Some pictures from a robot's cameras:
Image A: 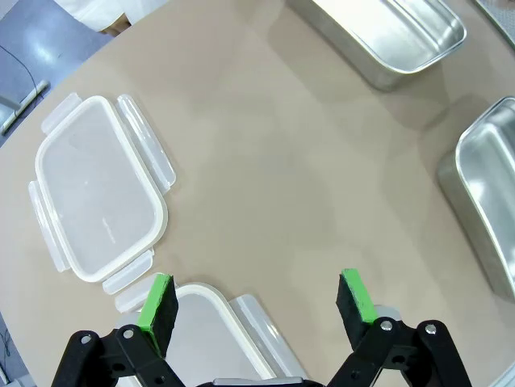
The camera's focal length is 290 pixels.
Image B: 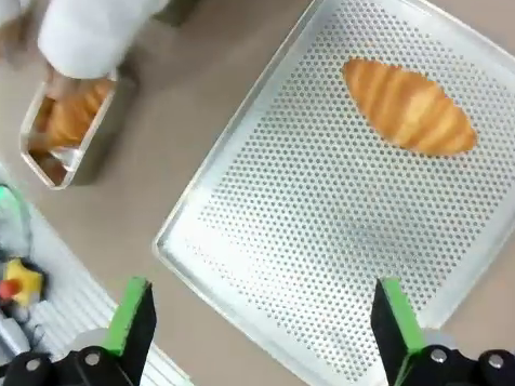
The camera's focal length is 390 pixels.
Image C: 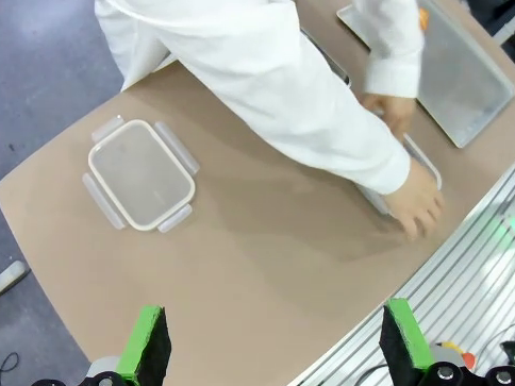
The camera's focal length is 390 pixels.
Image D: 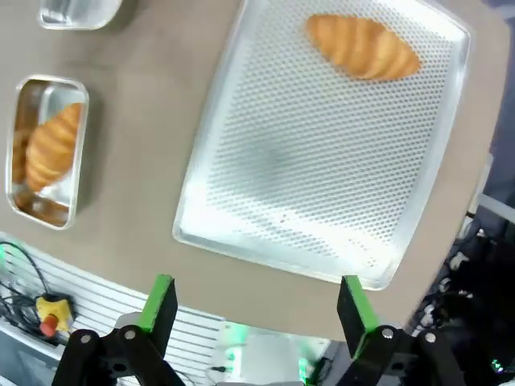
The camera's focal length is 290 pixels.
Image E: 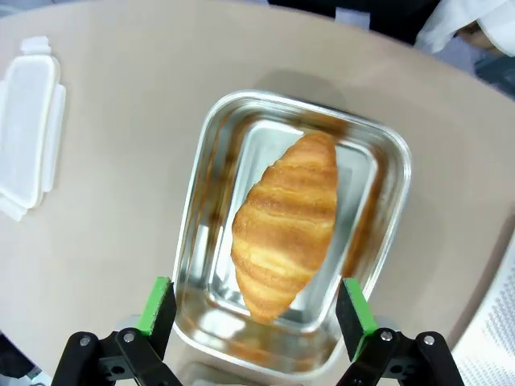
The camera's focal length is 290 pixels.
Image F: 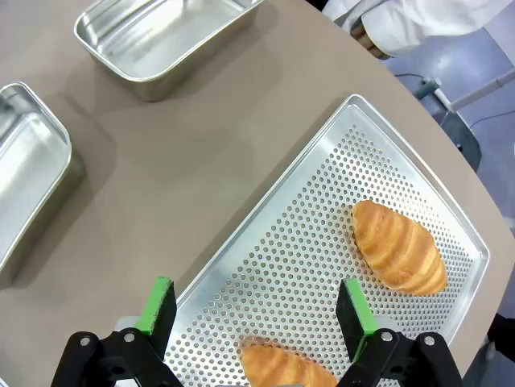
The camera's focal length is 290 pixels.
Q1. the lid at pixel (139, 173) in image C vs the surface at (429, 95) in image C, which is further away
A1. The surface at (429, 95) in image C

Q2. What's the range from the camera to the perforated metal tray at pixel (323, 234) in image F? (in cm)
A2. 28.1 centimetres

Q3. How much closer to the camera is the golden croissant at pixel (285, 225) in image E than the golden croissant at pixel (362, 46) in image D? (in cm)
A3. 10.6 centimetres

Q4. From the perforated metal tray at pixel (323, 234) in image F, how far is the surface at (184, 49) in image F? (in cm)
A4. 24.0 centimetres

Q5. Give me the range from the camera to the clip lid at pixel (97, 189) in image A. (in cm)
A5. 26.3 centimetres

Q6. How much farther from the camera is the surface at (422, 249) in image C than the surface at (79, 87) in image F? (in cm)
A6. 42.0 centimetres

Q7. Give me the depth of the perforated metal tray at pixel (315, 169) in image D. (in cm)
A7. 35.3 centimetres

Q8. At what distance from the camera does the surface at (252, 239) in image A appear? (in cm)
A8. 24.0 centimetres

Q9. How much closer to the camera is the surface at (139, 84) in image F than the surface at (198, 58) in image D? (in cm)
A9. 9.9 centimetres

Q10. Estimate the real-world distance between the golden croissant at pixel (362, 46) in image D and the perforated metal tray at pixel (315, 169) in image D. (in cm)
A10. 15.7 centimetres

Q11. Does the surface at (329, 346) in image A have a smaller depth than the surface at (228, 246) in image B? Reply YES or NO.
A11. YES

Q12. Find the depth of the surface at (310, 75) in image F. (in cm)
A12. 30.5 centimetres

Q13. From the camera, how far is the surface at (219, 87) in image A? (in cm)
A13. 27.2 centimetres

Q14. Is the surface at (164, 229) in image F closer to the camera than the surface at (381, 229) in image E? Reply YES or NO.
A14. NO

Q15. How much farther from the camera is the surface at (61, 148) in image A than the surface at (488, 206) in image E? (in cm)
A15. 9.1 centimetres

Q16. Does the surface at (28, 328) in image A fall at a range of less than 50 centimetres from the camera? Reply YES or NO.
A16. YES

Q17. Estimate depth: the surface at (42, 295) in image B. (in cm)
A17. 75.2 centimetres

